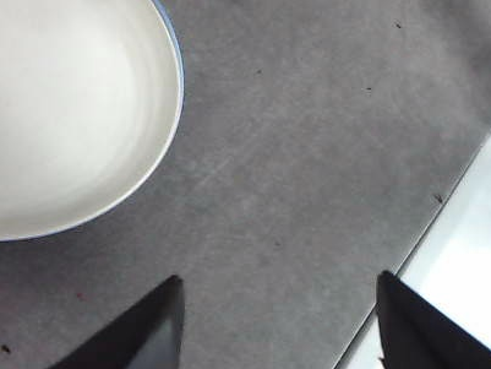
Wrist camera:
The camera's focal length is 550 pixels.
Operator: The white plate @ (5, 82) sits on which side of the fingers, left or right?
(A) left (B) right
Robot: (A) left
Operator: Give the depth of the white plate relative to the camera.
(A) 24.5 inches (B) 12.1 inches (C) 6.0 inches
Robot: (B) 12.1 inches
